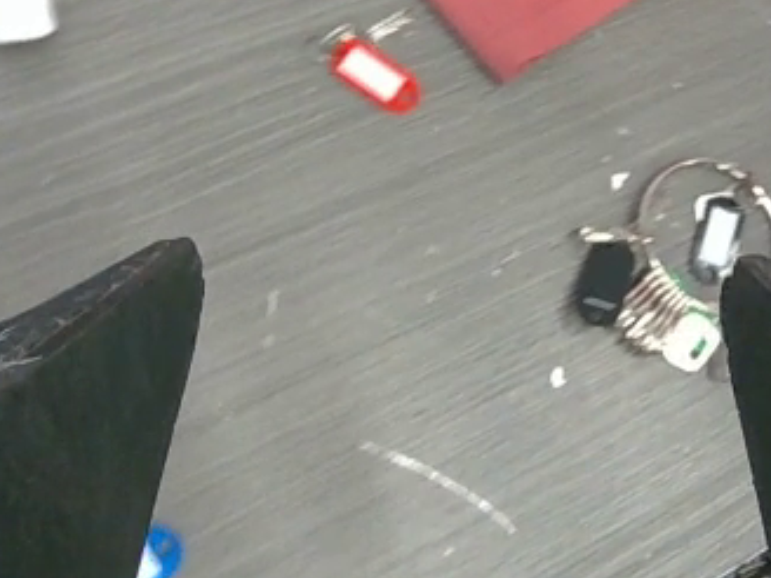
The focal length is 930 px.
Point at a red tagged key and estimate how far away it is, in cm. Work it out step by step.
Location: (360, 64)
Edges: (335, 46), (414, 105)
Span in pixels = sqrt((414 - 335)^2 + (105 - 46)^2) = 99 px
Actual span ≈ 4.9 cm
Distance = focal length * actual span / span in pixels = 930 * 4.9 / 99 = 46.0 cm
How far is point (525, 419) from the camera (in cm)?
42.8
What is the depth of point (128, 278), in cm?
12.3
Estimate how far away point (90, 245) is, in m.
0.409
